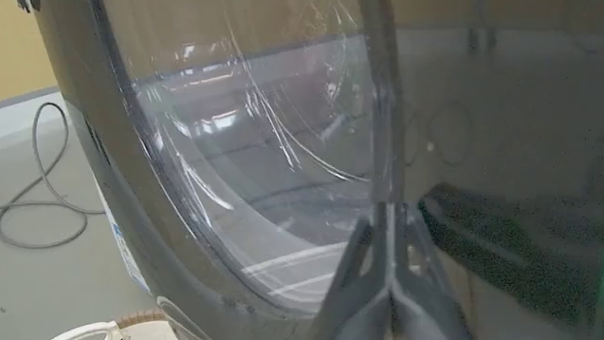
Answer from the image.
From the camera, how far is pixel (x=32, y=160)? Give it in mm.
1021
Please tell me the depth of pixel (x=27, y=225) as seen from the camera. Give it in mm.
863
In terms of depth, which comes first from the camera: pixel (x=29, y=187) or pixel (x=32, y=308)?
pixel (x=32, y=308)
